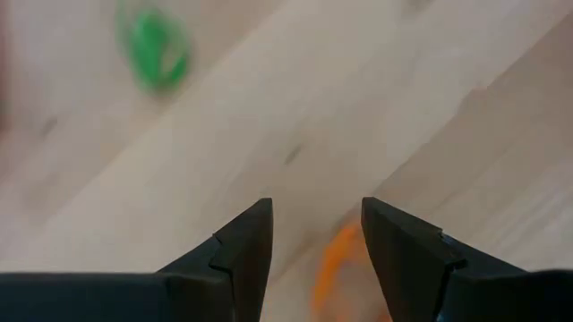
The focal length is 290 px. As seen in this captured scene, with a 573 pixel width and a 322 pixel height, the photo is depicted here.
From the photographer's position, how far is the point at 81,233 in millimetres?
137

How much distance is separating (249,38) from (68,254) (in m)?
0.13

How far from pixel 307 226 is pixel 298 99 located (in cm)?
5.9

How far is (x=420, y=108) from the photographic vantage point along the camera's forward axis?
134mm

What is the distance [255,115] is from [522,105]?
0.407 ft

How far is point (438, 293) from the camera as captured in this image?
0.198ft

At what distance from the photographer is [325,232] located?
135 mm

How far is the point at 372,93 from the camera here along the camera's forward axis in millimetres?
134

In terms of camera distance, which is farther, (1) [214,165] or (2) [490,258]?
(1) [214,165]

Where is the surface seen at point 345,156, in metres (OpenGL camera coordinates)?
(0.026, 0.004, -0.135)

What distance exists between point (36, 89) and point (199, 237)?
4.09 inches

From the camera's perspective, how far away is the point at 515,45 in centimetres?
13.3

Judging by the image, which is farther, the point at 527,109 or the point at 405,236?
the point at 527,109

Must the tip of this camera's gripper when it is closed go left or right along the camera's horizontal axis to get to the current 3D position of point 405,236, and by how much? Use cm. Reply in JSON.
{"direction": "right", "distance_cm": 1.9}

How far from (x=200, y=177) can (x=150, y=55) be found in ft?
0.19

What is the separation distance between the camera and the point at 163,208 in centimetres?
13.6

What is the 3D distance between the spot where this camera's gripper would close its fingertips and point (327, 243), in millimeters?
32

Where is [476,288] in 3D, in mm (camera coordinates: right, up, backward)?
(32, -22, -50)

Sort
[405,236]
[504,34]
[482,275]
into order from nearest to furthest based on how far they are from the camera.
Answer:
[482,275] < [405,236] < [504,34]

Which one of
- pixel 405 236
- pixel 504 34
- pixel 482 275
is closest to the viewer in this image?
pixel 482 275

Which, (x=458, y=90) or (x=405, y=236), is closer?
(x=405, y=236)

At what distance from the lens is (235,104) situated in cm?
13.5

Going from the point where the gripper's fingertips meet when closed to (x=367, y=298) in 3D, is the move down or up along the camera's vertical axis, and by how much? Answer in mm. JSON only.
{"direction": "down", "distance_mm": 44}

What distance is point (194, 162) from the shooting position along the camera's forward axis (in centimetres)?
13.6

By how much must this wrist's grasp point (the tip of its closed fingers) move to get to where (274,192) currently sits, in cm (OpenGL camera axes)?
(-1.7, 0.6, -2.6)

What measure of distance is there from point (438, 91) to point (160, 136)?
131 mm

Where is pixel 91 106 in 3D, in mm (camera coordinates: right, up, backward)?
(-93, 27, -135)
